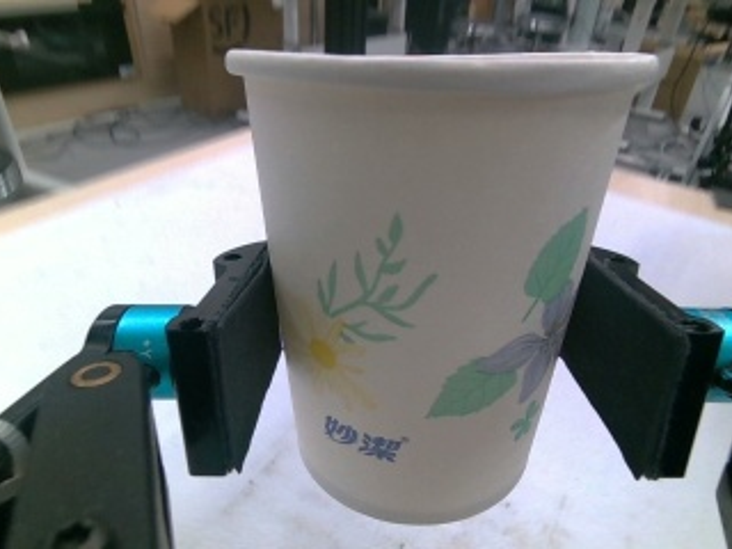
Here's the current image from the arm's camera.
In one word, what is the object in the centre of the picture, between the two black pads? Cup
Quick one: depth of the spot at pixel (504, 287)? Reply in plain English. The depth of the spot at pixel (504, 287) is 7.2cm.
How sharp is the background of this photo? Blurry and out of focus
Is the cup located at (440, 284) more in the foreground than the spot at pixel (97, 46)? Yes
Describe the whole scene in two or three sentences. A gripper with black pads and teal parts holds a white paper cup decorated with leaves and flowers. Beneath it is a white tabletop with a light wood-coloured edge. The blurry room behind contains a cardboard box, cables on the floor and various metal frames.
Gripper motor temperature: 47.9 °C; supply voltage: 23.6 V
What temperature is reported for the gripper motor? 47.9 °C
